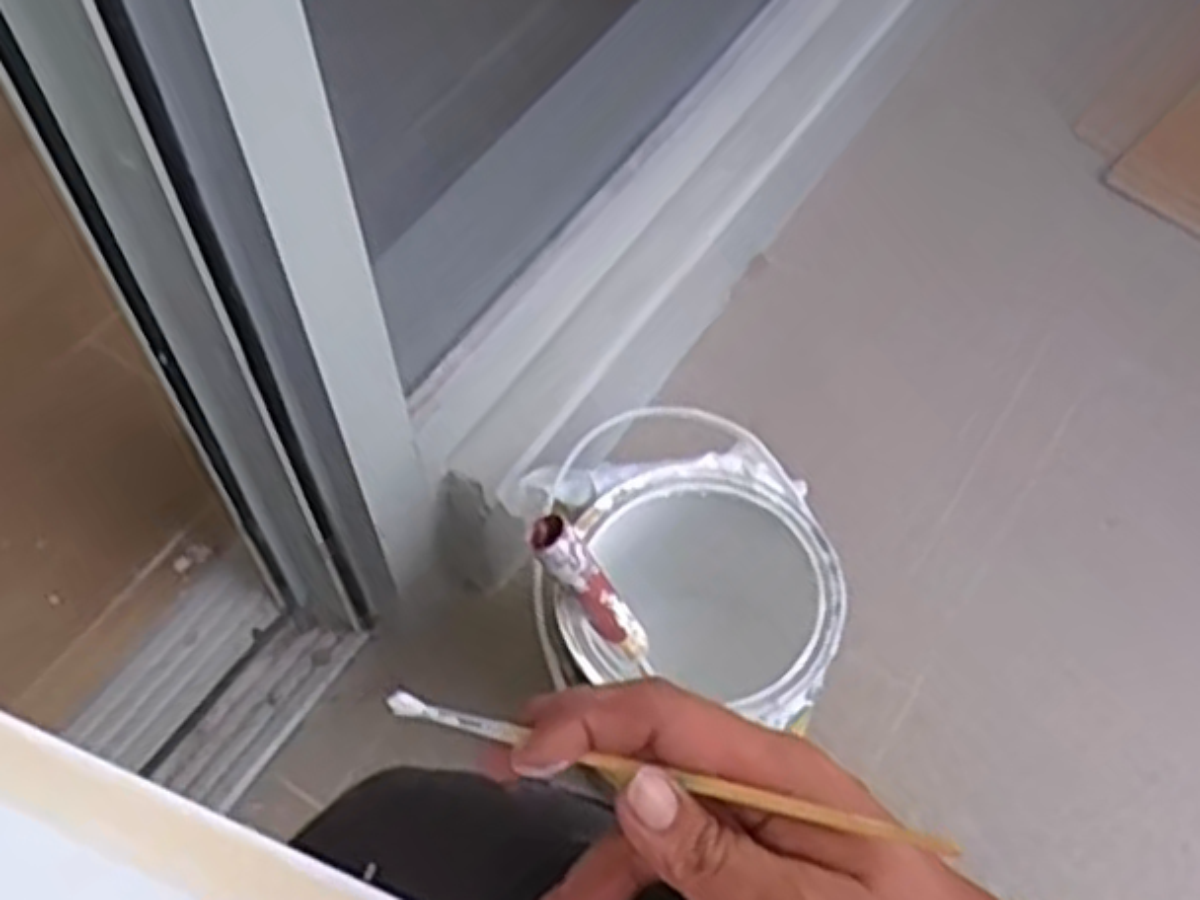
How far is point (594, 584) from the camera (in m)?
0.677
